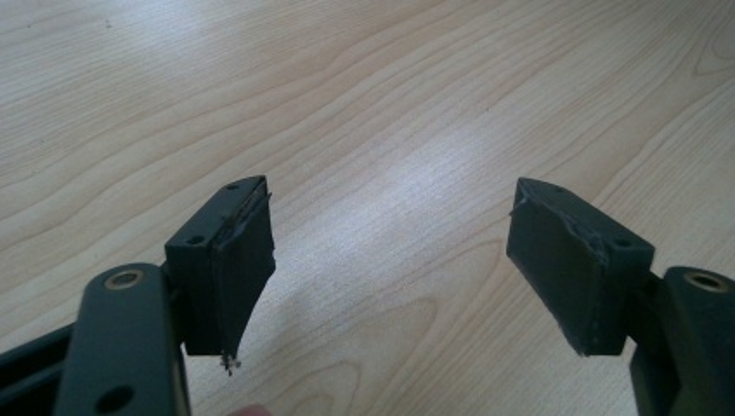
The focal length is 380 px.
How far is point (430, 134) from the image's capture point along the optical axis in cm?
18.3

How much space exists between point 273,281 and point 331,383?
43 mm

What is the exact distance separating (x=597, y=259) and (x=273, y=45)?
0.605 ft

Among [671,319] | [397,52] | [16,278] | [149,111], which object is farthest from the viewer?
[397,52]

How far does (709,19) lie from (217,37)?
0.313 meters

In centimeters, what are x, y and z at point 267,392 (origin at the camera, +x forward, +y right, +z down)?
(12.7, -3.4, 6.3)

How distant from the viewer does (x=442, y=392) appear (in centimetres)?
13.2

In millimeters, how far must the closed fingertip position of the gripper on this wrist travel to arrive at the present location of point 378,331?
60

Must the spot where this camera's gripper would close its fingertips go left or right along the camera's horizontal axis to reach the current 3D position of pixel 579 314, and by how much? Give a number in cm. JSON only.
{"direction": "right", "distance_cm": 4.2}

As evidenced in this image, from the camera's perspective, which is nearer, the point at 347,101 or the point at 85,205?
the point at 85,205

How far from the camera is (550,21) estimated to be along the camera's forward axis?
0.761 feet

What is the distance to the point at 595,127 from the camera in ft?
0.642

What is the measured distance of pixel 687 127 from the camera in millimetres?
202

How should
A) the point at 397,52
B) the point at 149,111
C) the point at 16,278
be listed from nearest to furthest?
the point at 16,278
the point at 149,111
the point at 397,52

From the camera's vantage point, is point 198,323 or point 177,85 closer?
point 198,323

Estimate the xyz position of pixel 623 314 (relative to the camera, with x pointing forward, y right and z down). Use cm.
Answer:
(7.6, 5.2, 2.2)

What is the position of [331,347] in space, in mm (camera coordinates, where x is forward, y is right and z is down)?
(136, -13, 50)

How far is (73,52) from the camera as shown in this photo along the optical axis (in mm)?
185

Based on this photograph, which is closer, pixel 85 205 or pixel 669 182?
pixel 85 205

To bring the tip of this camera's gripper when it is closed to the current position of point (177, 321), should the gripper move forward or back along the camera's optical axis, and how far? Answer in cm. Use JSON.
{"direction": "back", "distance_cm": 3.8}

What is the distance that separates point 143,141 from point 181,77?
4.0cm

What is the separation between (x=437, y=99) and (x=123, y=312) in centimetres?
16.9

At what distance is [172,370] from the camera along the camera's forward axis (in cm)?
5.2

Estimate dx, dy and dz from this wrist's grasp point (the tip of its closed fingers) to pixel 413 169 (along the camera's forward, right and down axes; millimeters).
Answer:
(65, 16, -13)

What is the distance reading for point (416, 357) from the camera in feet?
0.448

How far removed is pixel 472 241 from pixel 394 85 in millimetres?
91

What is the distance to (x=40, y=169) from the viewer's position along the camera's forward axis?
15.5 centimetres
